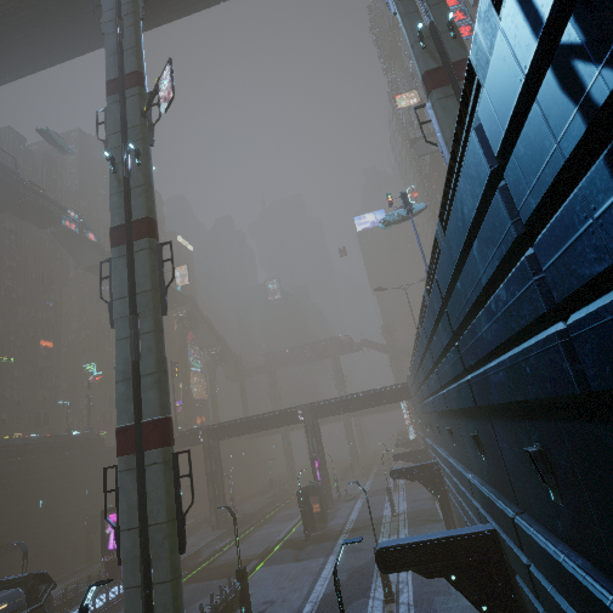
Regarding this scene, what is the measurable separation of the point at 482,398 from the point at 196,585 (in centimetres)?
3374

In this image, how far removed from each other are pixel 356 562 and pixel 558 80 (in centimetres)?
2970

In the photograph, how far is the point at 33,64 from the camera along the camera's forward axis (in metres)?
32.4

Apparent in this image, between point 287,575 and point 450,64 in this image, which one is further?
point 287,575

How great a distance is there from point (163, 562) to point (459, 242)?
14391mm

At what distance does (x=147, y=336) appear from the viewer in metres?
16.3

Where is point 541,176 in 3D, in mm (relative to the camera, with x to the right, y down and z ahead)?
(2265, -1246, 3653)

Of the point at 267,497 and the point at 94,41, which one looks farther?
the point at 267,497

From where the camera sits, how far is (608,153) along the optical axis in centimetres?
268

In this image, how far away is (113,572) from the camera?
31.3m

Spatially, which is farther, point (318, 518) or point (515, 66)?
point (318, 518)

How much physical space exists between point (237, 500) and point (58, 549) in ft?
111

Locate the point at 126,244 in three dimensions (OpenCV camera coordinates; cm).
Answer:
(-802, -278, 1761)

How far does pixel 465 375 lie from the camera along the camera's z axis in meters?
10.7

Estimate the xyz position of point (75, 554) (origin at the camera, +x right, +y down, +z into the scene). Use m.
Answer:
(-25.00, 26.93, 43.27)

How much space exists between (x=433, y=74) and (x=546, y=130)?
15.9 m

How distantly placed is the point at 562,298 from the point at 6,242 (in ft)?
227

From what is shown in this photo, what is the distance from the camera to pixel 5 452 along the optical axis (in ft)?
127

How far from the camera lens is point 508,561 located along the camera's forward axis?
36.2 feet

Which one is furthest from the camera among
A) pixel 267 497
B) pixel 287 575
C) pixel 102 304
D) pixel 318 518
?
pixel 102 304

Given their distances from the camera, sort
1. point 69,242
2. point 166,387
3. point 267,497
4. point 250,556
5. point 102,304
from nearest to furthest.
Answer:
point 166,387
point 250,556
point 69,242
point 267,497
point 102,304

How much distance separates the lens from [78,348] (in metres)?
69.7

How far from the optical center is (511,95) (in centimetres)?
383
